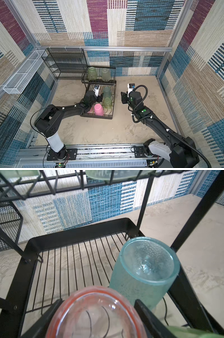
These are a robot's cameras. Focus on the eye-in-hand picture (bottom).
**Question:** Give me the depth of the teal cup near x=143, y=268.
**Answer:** 9.8 centimeters

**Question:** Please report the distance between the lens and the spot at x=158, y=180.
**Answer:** 44.5 centimeters

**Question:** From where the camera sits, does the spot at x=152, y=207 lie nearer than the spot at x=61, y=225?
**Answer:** No

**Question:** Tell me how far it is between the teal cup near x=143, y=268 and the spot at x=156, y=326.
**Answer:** 4.2 centimeters

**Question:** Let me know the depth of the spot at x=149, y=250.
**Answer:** 11.2 centimeters

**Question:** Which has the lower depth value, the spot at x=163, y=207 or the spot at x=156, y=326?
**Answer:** The spot at x=156, y=326

